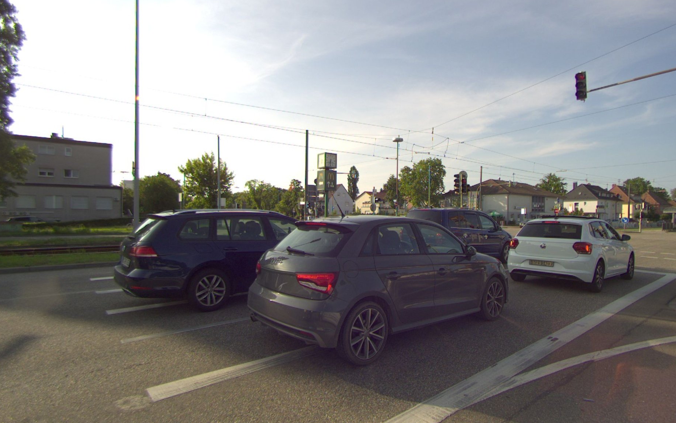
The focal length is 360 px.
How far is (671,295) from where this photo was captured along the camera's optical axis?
6522 millimetres

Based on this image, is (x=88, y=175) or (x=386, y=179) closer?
(x=88, y=175)

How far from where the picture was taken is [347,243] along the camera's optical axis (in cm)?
363

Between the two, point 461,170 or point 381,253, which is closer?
point 381,253

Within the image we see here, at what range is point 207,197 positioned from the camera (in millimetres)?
55669

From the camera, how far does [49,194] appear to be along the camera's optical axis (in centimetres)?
5063

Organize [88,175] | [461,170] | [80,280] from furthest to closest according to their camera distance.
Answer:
[88,175] → [461,170] → [80,280]

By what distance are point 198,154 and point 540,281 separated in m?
52.7

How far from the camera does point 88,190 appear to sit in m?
52.9

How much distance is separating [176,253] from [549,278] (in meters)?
7.43

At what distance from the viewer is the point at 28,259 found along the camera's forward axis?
844 centimetres

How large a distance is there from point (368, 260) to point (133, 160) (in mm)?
9928

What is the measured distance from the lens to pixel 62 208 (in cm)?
5133

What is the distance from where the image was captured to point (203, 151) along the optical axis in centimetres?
5444

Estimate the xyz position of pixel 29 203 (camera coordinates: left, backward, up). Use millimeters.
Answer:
(41441, -49478, 1053)

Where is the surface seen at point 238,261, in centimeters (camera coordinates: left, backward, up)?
(152, -559, -74)

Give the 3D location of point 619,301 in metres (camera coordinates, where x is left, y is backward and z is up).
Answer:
(-4.77, -6.03, -1.47)

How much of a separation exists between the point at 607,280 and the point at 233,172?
2084 inches

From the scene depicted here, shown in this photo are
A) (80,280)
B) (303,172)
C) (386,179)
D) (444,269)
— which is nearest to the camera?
(444,269)

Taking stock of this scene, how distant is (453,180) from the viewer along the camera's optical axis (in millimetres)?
20983

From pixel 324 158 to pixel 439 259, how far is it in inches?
830

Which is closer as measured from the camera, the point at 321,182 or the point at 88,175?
the point at 321,182

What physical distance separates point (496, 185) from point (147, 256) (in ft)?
267
